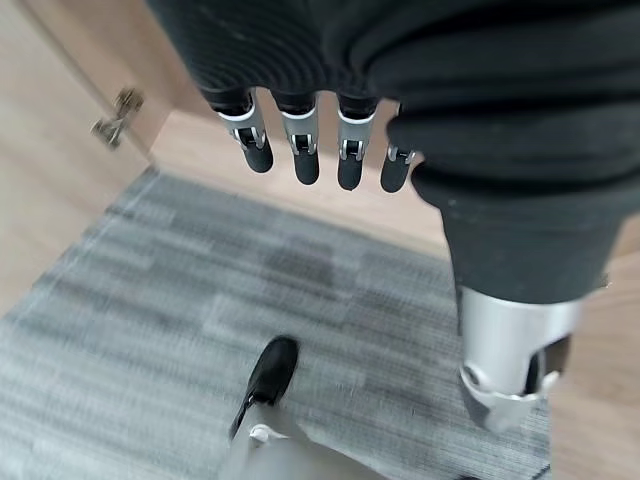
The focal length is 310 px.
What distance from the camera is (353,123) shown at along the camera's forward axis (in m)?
0.147

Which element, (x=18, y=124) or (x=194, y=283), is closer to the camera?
(x=18, y=124)

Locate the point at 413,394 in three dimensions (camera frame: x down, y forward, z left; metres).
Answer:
(0.244, 0.555, -0.152)

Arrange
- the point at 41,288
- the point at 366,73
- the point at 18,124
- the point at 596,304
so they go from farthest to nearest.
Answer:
the point at 41,288 → the point at 596,304 → the point at 18,124 → the point at 366,73

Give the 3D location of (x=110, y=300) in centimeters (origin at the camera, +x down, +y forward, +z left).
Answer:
(8.3, 59.0, 40.4)

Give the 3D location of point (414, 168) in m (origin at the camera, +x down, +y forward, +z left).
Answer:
(-0.020, 0.071, -0.020)

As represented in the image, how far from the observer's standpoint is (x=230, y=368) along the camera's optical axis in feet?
1.845

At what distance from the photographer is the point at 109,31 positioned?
44.3 cm

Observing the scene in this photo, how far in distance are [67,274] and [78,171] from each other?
0.213 meters

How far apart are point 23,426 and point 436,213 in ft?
2.655

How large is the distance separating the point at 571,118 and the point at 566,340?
0.157 feet

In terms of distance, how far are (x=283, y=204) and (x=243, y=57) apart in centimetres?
56.5

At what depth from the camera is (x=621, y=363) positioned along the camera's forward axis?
1.379 feet

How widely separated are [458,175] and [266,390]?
20.14 inches

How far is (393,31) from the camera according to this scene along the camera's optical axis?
5.2 centimetres

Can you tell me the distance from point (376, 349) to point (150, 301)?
431 mm

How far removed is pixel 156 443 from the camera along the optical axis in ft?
1.722

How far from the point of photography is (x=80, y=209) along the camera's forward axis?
561 mm

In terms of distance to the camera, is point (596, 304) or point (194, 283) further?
point (194, 283)

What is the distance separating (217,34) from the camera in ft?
0.221

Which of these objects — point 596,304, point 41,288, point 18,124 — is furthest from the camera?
point 41,288

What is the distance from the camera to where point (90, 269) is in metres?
0.606
